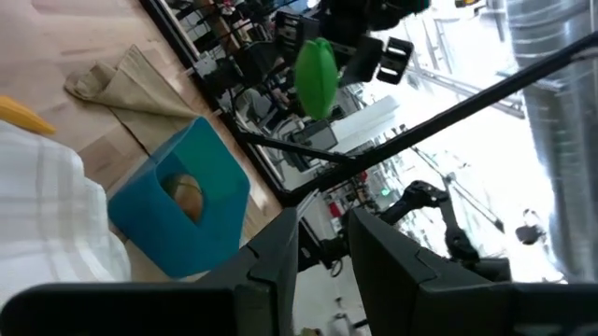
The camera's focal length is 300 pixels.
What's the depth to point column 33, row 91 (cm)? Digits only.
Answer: 26.4
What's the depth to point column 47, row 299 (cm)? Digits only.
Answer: 3.5
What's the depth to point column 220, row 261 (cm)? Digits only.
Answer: 29.3
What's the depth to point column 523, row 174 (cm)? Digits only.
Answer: 319.2
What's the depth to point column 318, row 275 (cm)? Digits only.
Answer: 398.0
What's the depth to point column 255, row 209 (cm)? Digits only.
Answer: 62.6
